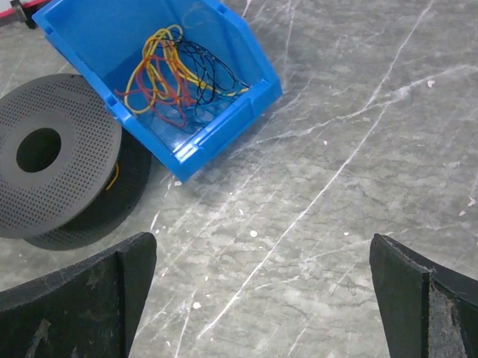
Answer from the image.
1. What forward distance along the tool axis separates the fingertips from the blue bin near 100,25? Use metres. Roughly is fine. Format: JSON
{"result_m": 0.38}
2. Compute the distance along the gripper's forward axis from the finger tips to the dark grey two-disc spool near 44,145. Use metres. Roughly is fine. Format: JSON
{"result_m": 0.24}
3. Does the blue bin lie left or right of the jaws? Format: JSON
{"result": "left"}
